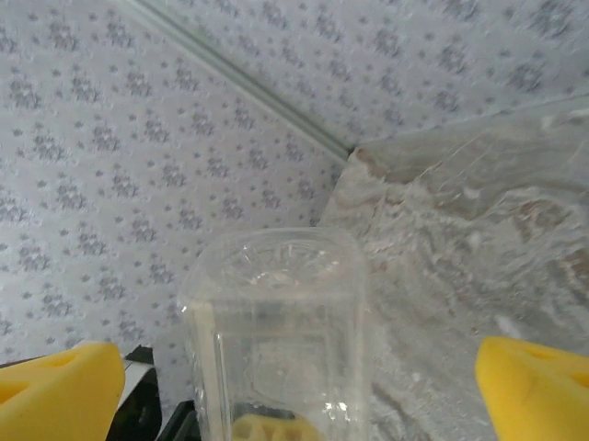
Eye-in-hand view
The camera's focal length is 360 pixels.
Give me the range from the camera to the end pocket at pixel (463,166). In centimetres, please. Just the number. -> Not in this picture.
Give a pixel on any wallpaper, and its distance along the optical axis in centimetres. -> (111,138), 62.9 cm
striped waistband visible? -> No.
